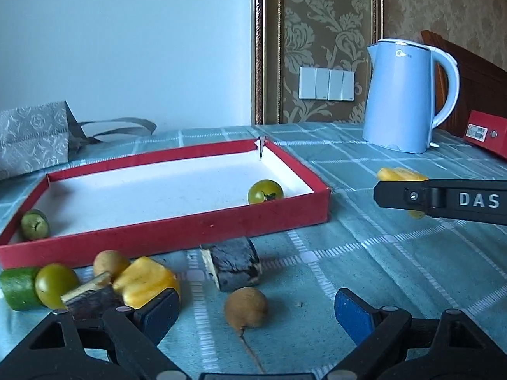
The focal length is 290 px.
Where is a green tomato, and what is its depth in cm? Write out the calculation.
Pixel: (264, 191)
Edge pixels: (248, 193), (281, 187)
Size in the image = √((281 − 248)² + (193 − 187)²) = 34 px
Real size ≈ 3.2 cm
Distance from the camera = focal length × real size ÷ size in the image = 290 × 3.2 ÷ 34 = 27.3 cm
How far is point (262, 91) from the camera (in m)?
0.690
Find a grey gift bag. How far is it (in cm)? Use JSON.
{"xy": [17, 142], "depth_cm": 38.5}
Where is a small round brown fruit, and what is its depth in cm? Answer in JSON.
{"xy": [110, 261], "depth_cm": 18.1}
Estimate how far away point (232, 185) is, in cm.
34.8
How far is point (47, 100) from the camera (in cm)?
59.8
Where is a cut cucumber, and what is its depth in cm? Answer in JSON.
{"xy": [17, 282], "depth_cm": 15.3}
